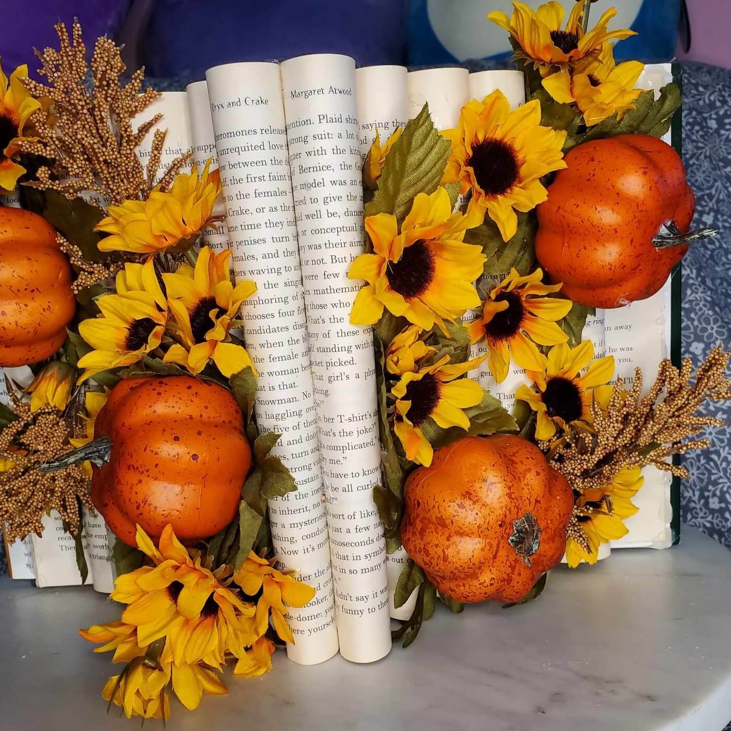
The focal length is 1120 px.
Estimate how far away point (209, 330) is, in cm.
44.5
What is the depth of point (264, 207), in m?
0.443
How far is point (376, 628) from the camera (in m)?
0.473
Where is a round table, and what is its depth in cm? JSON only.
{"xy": [437, 680], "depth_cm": 45.9}
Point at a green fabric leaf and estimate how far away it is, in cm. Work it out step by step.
Pixel: (410, 167)
Edge pixels: (386, 212), (428, 104)
Span in pixels = sqrt((428 - 386)^2 + (212 - 104)^2) = 116 px
Physical span: about 4.6 cm
Distance from the camera = focal length * physical span / span in pixels = 1120 * 4.6 / 116 = 44.4 cm
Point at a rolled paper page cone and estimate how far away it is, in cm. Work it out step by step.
Pixel: (339, 339)
Edge pixels: (317, 58), (362, 662)
Span in pixels = sqrt((362 - 317)^2 + (662 - 58)^2) = 606 px
Physical span: about 24.6 cm
Distance from the camera = focal length * physical span / span in pixels = 1120 * 24.6 / 606 = 45.5 cm
